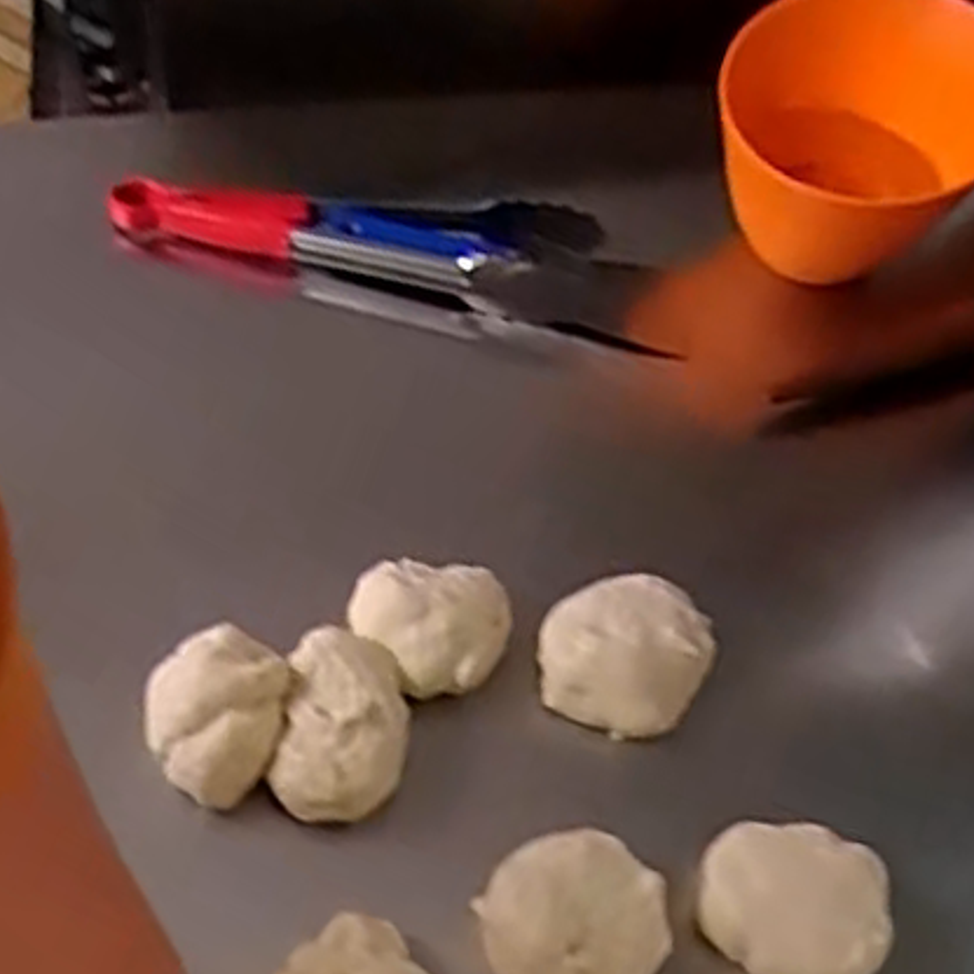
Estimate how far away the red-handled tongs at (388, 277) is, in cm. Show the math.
Opposite edges: (106, 214), (653, 277)
True span ≈ 34.0 cm
Span in the image = √((653 - 106)² + (277 - 214)²) = 551 px
Focal length ≈ 1350 px
Distance = focal length × true span / span in the image = 1350 × 34.0 / 551 = 83.3 cm
